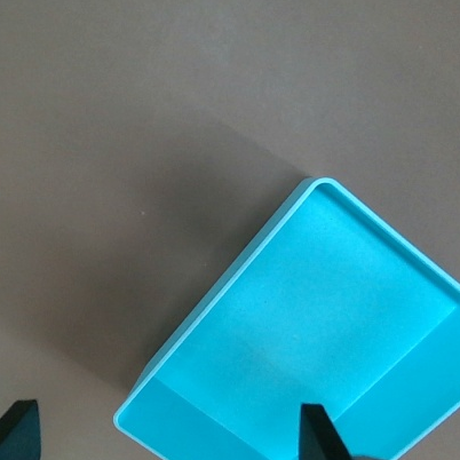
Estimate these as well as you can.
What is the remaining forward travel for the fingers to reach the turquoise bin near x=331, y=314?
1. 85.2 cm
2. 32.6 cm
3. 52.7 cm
2. 32.6 cm
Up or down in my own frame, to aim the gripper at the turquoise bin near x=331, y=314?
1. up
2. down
2. down
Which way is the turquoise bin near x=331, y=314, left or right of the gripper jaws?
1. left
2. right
2. right
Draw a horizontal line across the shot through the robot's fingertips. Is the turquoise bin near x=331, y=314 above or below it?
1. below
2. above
2. above
